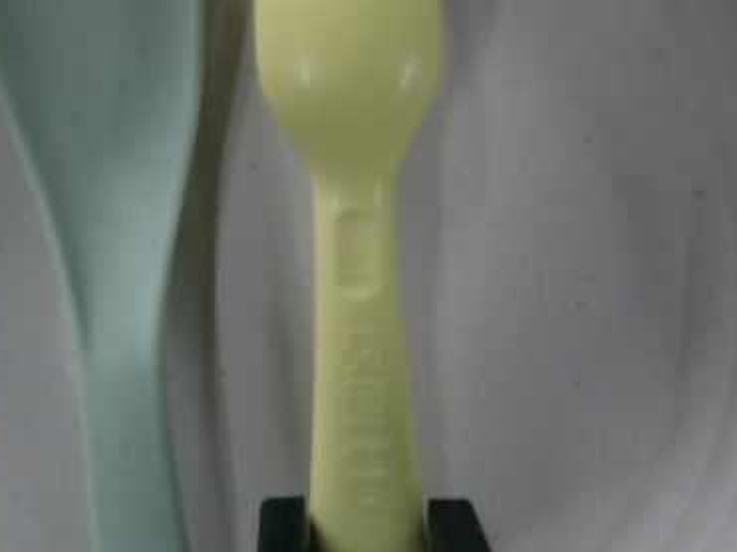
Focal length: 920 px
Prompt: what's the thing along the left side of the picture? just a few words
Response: a pale green utensil, likely a spoon

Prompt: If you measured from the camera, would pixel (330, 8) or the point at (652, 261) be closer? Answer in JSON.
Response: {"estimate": "pixel (330, 8)"}

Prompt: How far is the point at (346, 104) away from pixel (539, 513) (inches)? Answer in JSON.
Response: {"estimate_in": 3.3}

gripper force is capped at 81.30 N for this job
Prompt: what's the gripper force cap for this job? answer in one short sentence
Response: the gripper force is capped at 81.30 N.

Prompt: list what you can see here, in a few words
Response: yellow utensil, pale green utensil, black gripper tips, speckled grey surface

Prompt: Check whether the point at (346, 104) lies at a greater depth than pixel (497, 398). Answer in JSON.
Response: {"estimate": false}

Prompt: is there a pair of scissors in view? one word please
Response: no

